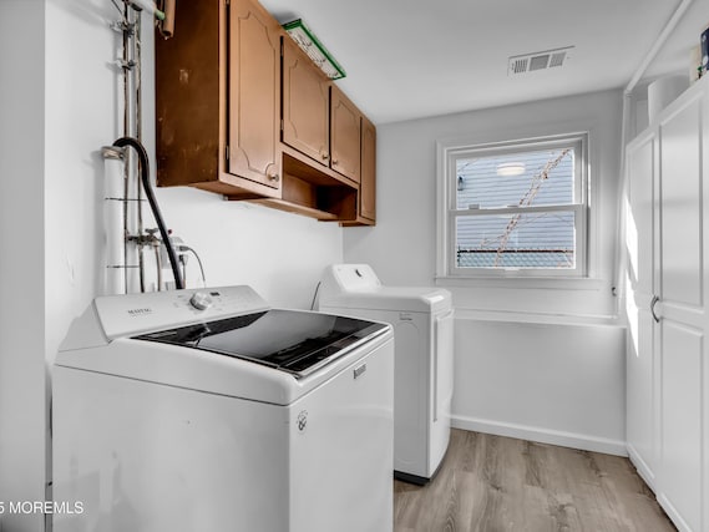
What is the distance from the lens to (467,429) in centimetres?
260

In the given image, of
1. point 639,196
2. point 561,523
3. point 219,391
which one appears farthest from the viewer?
point 639,196

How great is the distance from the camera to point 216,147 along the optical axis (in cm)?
132

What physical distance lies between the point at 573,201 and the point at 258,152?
2.24 meters

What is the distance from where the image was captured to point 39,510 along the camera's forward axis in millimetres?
1079

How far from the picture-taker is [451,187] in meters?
2.90

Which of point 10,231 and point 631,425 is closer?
point 10,231

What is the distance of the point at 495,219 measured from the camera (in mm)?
2795

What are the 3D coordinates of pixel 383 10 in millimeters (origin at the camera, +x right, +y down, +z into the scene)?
(129, -1143, 1610)

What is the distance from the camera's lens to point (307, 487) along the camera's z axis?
2.54 ft

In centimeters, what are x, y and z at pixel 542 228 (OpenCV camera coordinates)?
(140, -28, 266)

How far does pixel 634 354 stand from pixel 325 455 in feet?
6.88

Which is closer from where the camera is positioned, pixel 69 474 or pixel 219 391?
pixel 219 391

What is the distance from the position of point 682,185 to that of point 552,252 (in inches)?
42.9

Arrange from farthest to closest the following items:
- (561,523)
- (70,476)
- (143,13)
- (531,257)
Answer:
(531,257) > (561,523) > (143,13) > (70,476)

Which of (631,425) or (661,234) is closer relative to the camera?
(661,234)

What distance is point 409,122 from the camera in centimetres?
293

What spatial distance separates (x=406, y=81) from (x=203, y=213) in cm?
150

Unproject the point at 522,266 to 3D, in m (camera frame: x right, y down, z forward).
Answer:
(1.26, 0.00, 2.68)

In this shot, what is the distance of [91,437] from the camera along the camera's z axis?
3.07 ft

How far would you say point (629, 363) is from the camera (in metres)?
2.16

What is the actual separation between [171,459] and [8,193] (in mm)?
988

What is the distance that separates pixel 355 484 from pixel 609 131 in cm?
267
